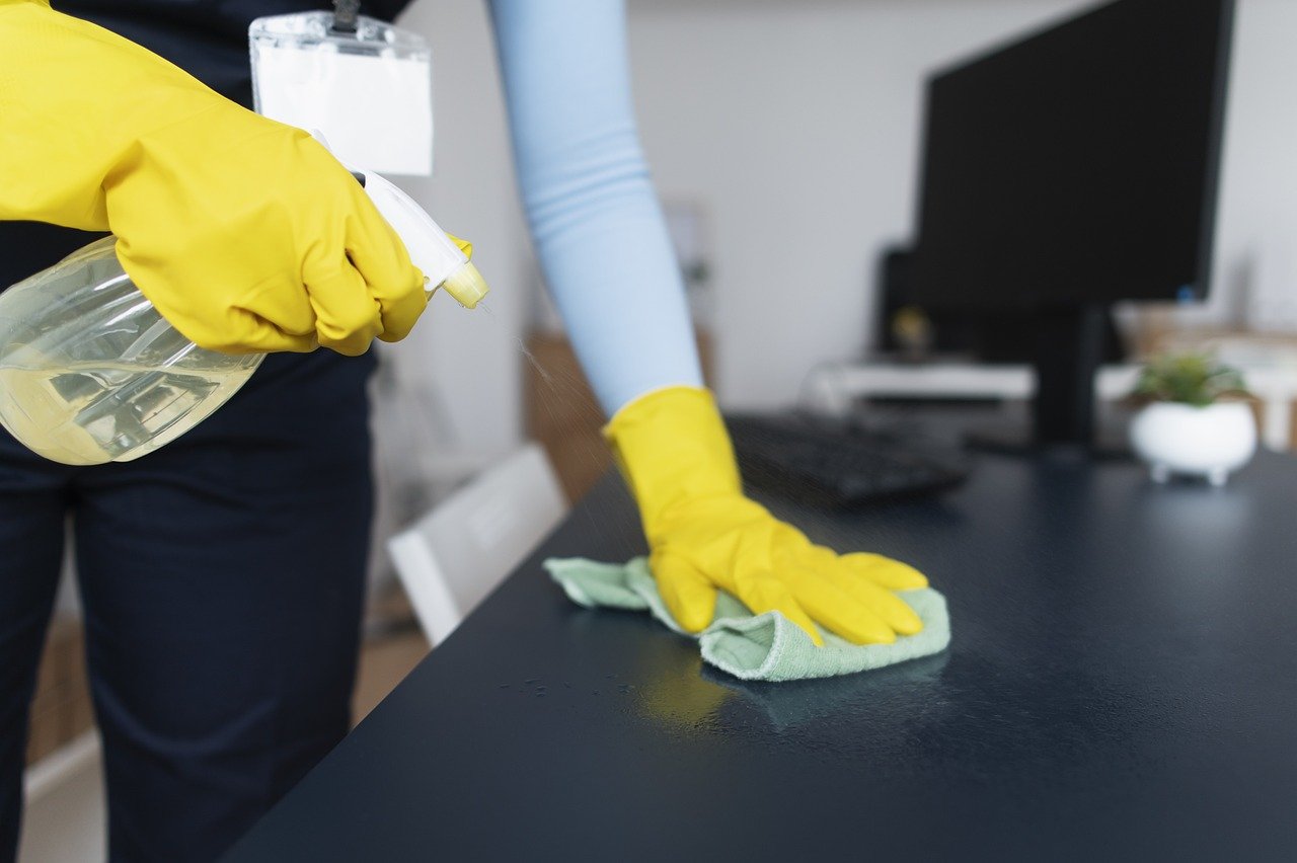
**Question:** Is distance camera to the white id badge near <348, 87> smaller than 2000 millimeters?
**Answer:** Yes.

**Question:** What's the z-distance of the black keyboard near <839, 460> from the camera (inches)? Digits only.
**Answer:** 45.5

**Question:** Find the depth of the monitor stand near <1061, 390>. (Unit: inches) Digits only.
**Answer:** 55.3

